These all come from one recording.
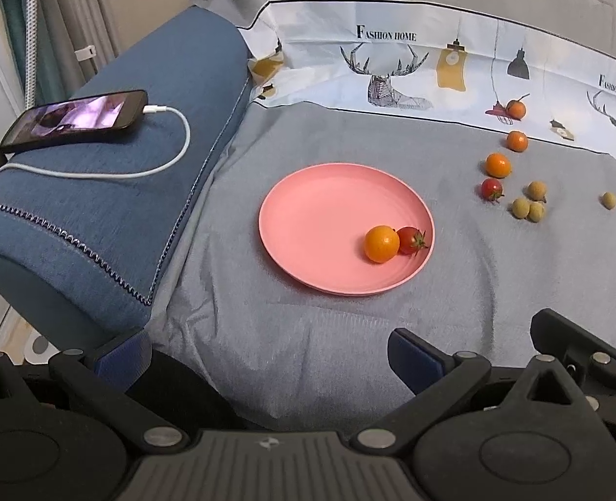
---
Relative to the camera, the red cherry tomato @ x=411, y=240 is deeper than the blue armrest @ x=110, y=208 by 11 cm.
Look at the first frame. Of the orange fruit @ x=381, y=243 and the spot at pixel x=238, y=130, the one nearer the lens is the orange fruit @ x=381, y=243.
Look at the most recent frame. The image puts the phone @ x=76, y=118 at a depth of 29 cm.
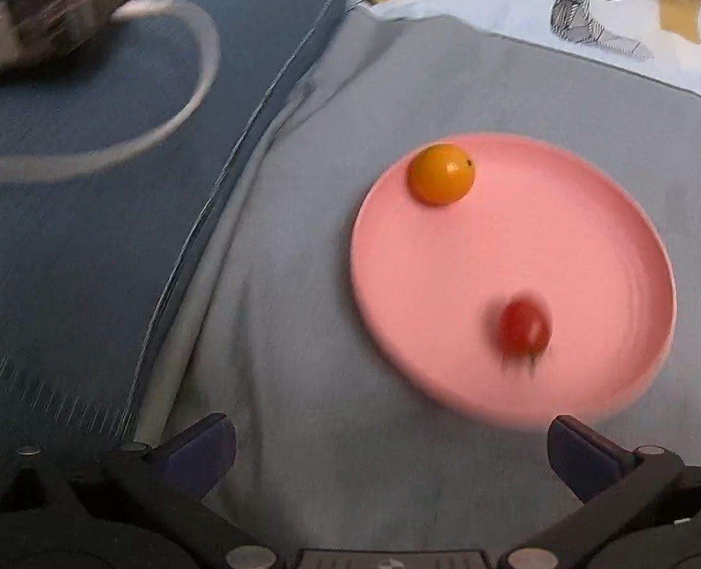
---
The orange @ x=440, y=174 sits 28 cm from the camera.
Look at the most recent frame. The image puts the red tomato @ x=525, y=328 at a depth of 23 cm.
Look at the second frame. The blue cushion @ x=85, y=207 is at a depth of 17 cm.
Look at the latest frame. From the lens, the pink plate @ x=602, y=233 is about 28 cm away.
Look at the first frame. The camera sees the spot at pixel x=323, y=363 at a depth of 32 cm.
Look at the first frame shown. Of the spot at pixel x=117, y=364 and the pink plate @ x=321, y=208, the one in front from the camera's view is the spot at pixel x=117, y=364.
